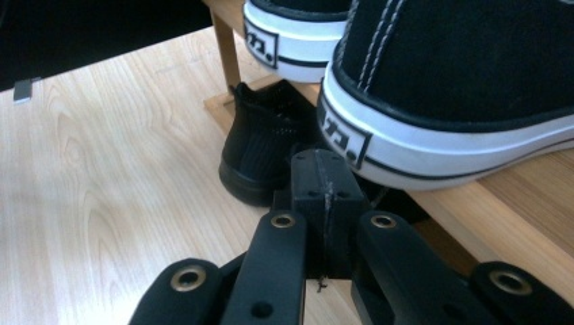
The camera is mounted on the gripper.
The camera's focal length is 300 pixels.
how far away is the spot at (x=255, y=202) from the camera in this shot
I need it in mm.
294
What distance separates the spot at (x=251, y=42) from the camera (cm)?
14.3
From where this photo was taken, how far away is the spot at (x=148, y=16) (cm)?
65.1
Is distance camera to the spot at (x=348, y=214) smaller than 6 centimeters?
no
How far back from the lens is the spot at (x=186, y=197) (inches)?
12.8
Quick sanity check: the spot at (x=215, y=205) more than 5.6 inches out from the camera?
yes
